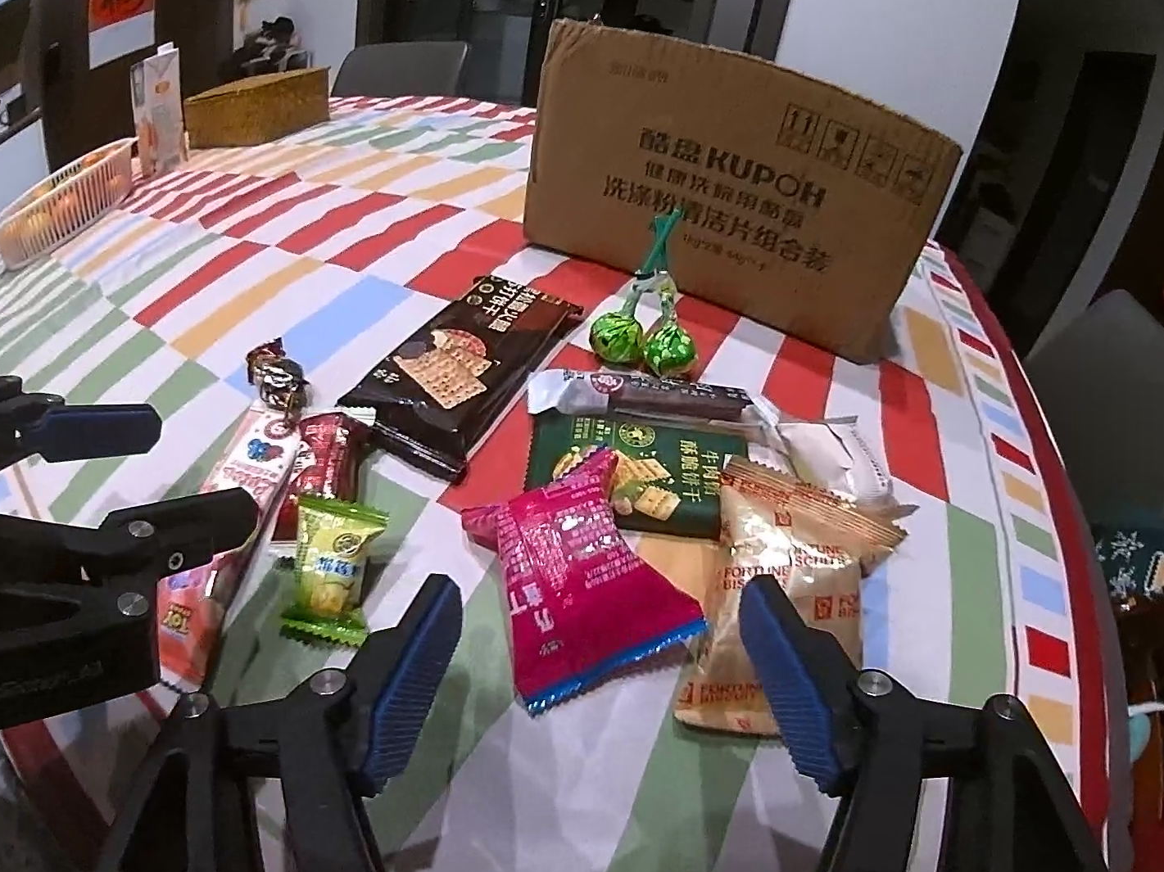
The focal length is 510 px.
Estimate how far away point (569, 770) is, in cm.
11.8
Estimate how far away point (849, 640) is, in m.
0.13
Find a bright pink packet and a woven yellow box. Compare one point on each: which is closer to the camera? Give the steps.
Bright pink packet: at (581, 577), depth ≈ 13.2 cm
Woven yellow box: at (257, 102), depth ≈ 44.6 cm
Depths: 13.2 < 44.6
Closer to the camera: bright pink packet
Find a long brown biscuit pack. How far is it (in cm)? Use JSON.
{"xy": [462, 372], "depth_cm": 19.8}
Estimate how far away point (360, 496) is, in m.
0.17
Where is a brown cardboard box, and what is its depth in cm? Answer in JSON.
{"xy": [740, 184], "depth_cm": 23.5}
